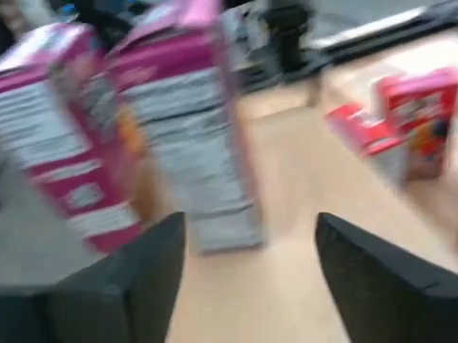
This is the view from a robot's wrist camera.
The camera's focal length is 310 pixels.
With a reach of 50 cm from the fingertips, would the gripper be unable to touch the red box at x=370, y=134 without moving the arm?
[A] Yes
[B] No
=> B
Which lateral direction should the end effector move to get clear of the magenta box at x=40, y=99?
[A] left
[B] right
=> B
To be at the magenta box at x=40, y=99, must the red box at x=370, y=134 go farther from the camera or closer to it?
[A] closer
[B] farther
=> A
